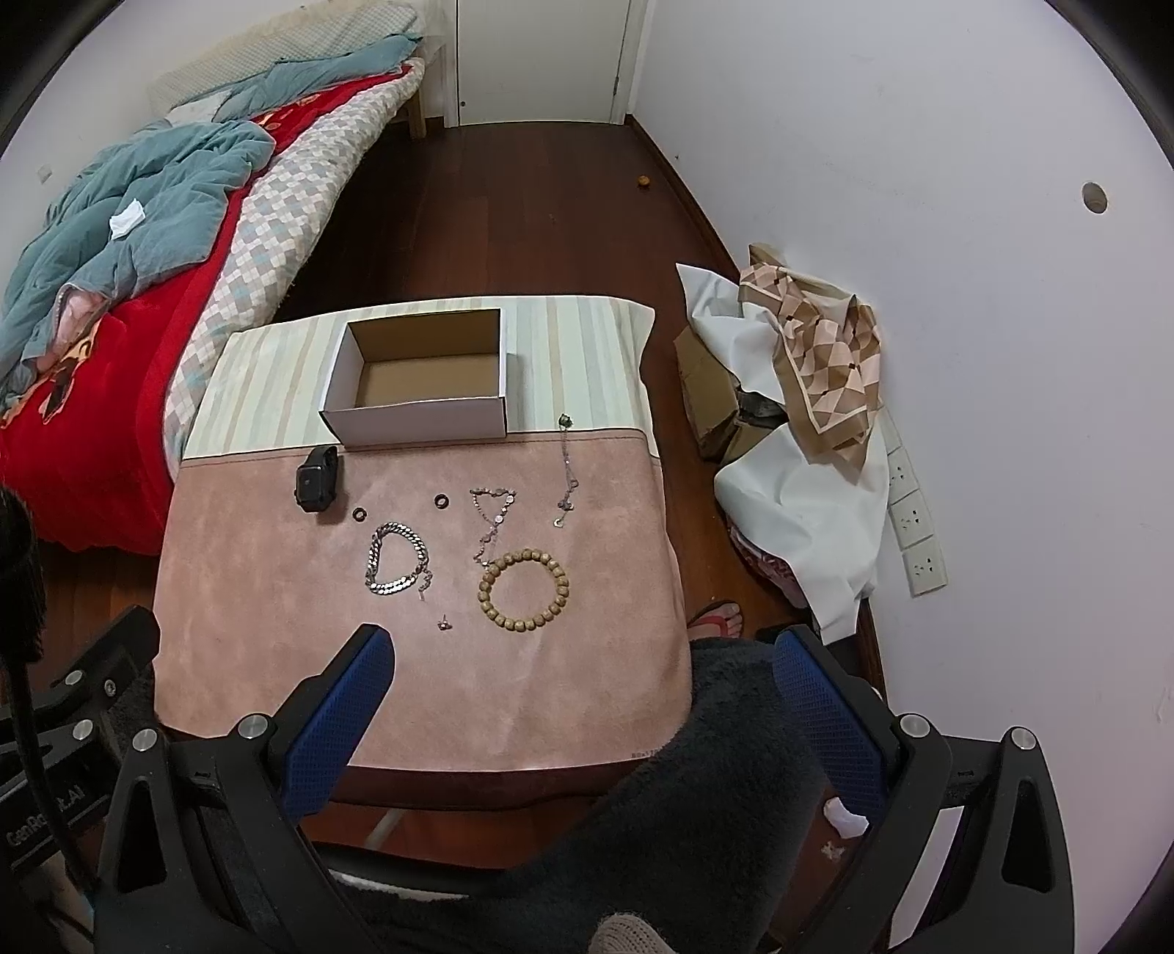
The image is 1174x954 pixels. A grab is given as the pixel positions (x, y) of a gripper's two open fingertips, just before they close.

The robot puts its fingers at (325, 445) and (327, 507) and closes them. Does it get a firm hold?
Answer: No

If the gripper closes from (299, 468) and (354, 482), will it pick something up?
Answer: Yes

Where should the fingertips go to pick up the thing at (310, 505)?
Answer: [[289, 500], [349, 473]]

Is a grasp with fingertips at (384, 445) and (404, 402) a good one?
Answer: Yes

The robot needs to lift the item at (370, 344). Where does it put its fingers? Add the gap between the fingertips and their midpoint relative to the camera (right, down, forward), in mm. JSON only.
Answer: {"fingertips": [[478, 367], [530, 368]], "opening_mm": 53, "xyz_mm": [-81, -132, 440]}

